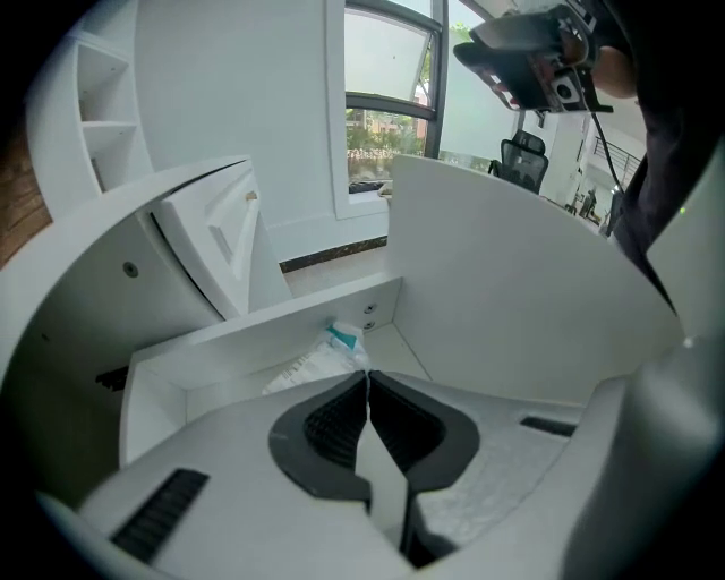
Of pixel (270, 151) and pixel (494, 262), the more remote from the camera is pixel (270, 151).
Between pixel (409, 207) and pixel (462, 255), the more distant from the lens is pixel (409, 207).
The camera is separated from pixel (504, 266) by eight centimetres.
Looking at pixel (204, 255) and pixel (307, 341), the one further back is pixel (307, 341).
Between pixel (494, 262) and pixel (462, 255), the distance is two centimetres.
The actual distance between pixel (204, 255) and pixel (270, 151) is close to ninety centimetres.
